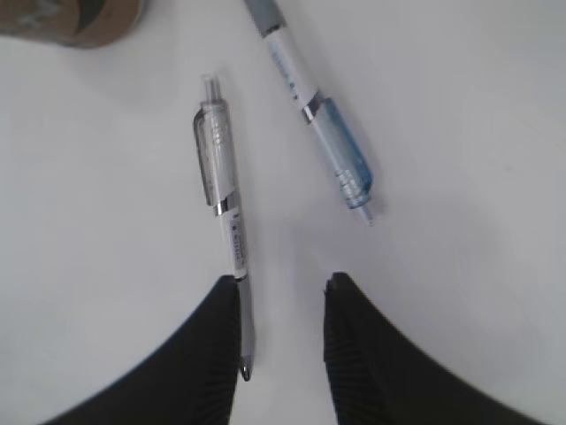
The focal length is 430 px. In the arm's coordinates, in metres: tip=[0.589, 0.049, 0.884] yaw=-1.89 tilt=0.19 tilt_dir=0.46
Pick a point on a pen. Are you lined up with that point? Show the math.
Pen: pixel (329, 128)
Where the gripper would land: (302, 196)
Error right in the picture ≈ 0.011 m
Error up in the picture ≈ 0.033 m
Picture right, in the arm's axes = (cos(yaw), sin(yaw)) = (cos(-1.89), sin(-1.89)) = (-0.314, -0.949)
Picture up, in the arm's axes = (-sin(yaw), cos(yaw)) = (0.949, -0.314)
Move = error right * picture right + error up * picture up = 0.011 * (-0.314, -0.949) + 0.033 * (0.949, -0.314) = (0.028, -0.021) m
Target = tip + move = (0.589, 0.049) + (0.028, -0.021) = (0.617, 0.028) m
Length of the move = sqrt(0.028^2 + (-0.021)^2) = 0.035 m
Lined up (within 0.02 m)? 0.035 >= 0.02, so no
